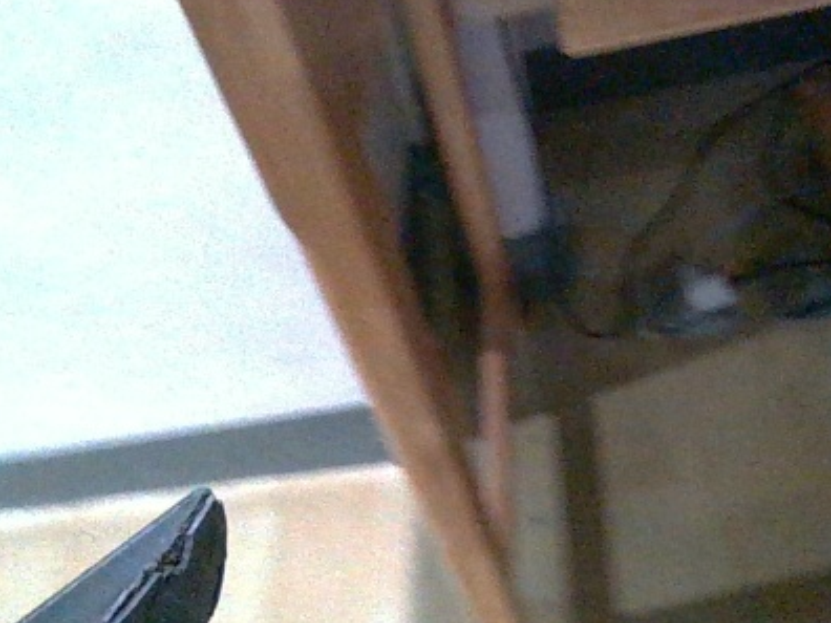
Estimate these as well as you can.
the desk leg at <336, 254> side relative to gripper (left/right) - Left.
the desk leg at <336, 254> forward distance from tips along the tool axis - 281mm.
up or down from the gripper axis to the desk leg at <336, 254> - Down.
